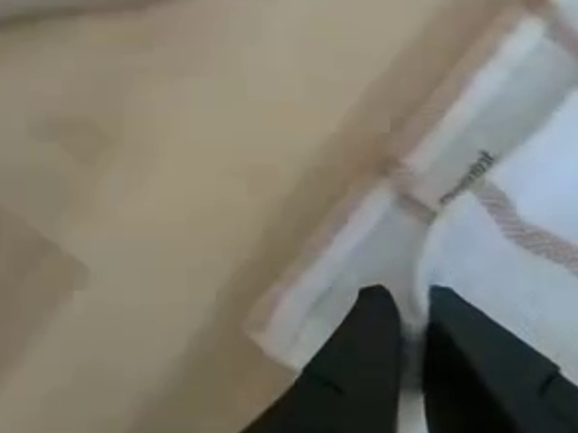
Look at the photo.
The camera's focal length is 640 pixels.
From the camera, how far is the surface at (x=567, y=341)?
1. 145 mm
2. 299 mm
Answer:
1
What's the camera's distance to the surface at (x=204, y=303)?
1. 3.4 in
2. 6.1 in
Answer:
2
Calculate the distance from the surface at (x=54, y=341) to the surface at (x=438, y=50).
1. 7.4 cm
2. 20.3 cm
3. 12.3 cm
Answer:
3
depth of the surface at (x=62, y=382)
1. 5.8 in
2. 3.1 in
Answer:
1
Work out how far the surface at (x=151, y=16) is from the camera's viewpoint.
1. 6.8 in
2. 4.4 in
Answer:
1
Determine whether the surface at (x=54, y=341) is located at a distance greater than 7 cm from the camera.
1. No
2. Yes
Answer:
2
